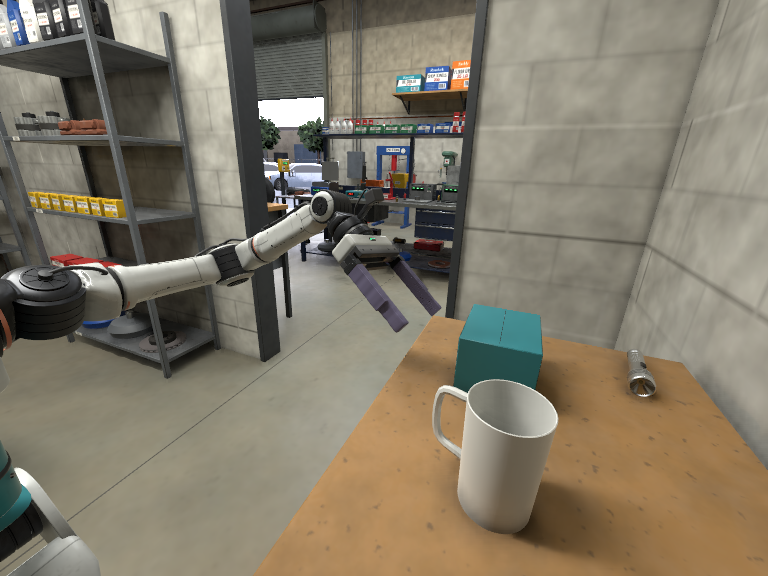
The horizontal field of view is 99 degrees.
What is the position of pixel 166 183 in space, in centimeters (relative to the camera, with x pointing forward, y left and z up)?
(207.3, 136.7, 65.7)

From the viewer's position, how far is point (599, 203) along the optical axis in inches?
48.14

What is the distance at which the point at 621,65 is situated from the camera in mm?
1085

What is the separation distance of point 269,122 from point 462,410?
37.798 metres

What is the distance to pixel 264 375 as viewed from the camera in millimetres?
2061

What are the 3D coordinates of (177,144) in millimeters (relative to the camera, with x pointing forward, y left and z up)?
(1836, 1149, 799)

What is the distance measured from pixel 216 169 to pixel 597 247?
6.400ft

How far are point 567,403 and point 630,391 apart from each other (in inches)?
6.07

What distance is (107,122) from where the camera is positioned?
1.524 meters

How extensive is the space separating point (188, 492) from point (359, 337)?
1442 millimetres

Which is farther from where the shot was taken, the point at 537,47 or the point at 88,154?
the point at 88,154

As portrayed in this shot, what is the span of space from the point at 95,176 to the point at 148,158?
617 mm

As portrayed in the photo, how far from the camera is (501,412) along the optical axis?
1.459 feet

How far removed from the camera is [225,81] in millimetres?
1685

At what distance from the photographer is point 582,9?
3.546 feet

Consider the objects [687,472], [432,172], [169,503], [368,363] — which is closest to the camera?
[687,472]

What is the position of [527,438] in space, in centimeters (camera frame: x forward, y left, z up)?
(33.9, -14.7, -15.5)

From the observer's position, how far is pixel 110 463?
1431mm

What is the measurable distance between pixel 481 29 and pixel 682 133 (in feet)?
2.483

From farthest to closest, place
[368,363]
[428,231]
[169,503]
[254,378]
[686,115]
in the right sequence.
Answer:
[428,231] > [368,363] > [254,378] > [169,503] > [686,115]

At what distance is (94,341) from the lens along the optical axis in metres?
2.390

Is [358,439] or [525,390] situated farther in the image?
[358,439]

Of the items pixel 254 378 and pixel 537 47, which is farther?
pixel 254 378
